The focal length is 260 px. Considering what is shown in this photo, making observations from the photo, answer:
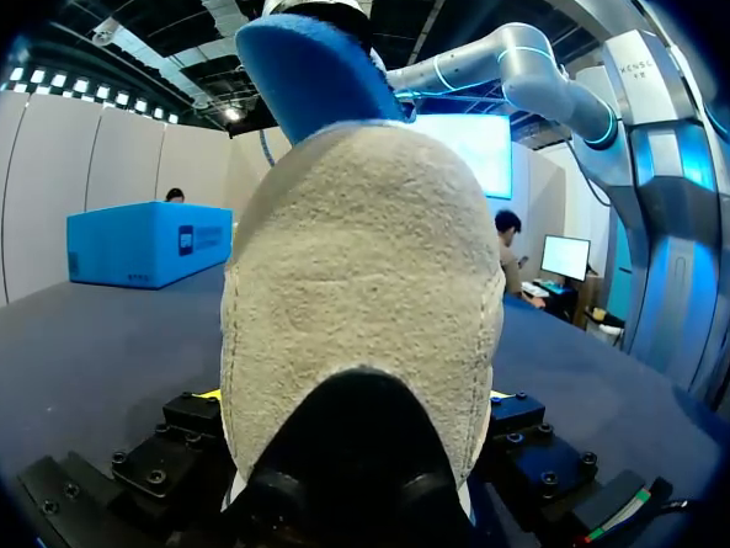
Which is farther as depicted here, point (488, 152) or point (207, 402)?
point (488, 152)

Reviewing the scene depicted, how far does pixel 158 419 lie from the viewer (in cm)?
9.1

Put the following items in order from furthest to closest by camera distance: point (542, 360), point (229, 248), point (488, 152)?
point (488, 152) → point (229, 248) → point (542, 360)

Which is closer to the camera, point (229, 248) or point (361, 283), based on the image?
point (361, 283)

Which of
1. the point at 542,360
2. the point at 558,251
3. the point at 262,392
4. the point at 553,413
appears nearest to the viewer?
the point at 262,392

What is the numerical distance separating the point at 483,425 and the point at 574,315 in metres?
2.669

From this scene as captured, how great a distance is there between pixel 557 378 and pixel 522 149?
2.689 metres

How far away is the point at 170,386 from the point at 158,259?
0.293m

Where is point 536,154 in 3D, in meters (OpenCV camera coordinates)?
(1.808, -1.269, 2.097)

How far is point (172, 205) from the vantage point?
1.126ft

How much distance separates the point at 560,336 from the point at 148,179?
280.7 cm

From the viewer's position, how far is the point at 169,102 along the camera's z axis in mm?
2854

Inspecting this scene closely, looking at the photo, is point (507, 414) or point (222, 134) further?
point (222, 134)

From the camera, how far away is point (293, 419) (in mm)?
44

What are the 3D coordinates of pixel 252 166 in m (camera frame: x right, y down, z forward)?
(-1.145, -1.118, 2.354)

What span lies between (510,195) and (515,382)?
176.6 cm

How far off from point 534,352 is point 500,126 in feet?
6.303

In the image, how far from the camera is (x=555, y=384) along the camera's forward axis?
156mm

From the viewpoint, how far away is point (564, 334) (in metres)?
0.265

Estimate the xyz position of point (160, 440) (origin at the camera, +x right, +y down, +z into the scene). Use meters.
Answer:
(-0.057, 0.046, 0.044)

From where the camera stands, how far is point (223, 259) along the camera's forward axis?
24.00 inches

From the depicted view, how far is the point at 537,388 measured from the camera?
15.5cm

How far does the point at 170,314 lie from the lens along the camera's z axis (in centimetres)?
23.4
